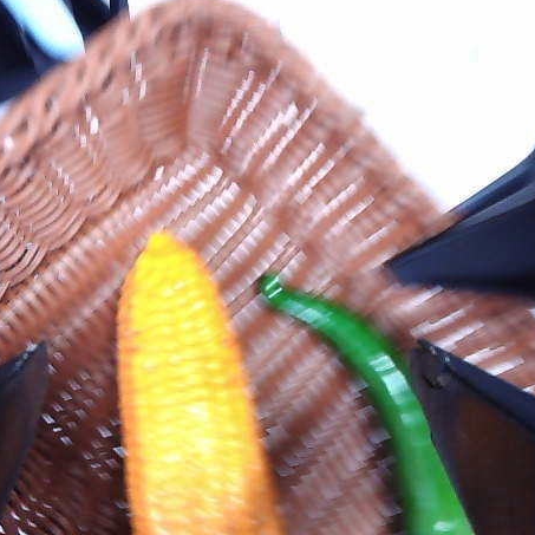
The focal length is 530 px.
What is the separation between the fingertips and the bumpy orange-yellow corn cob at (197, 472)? 71 millimeters
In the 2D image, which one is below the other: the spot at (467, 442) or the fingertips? the spot at (467, 442)
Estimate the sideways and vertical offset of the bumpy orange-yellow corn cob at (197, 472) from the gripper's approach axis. 12 millimeters to the left / 63 millimeters down
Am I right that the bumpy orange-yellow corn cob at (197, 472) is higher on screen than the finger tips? no
